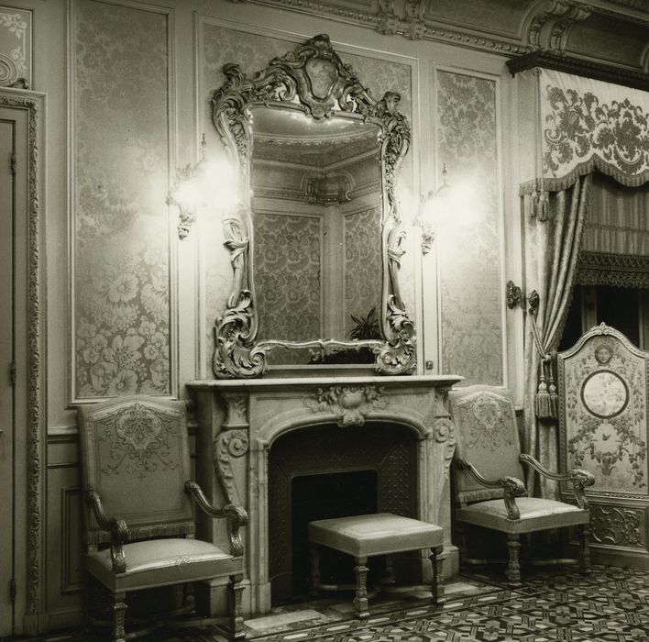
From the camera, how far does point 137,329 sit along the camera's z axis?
14.6 feet

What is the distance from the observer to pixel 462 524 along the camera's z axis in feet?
17.2

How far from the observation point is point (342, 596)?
4.66 metres

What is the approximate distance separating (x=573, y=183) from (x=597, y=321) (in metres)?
1.27

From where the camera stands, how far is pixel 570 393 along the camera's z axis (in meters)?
5.41

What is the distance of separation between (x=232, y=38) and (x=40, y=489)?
2570 millimetres

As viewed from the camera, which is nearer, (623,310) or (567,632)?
(567,632)

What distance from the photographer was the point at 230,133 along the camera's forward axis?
4.71 m

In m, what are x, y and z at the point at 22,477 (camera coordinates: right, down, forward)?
(-1.44, 0.74, 4.14)

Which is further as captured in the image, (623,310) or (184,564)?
(623,310)

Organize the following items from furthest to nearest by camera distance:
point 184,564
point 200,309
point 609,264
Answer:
point 609,264 > point 200,309 > point 184,564

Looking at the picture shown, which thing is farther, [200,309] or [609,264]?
[609,264]

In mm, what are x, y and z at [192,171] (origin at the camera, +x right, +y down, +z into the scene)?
(-693, -780, 4559)

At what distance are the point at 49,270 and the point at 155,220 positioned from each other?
608mm

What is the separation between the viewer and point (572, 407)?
5395 millimetres

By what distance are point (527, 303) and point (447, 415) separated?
1070 mm

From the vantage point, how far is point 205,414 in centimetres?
445

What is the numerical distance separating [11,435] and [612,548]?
11.5 feet

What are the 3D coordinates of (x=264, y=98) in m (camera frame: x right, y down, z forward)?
(-0.33, -1.23, 4.81)

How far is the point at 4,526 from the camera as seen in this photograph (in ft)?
13.4

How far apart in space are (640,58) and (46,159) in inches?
172

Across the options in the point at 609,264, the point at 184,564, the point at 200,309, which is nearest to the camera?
the point at 184,564

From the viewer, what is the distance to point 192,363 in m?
4.59
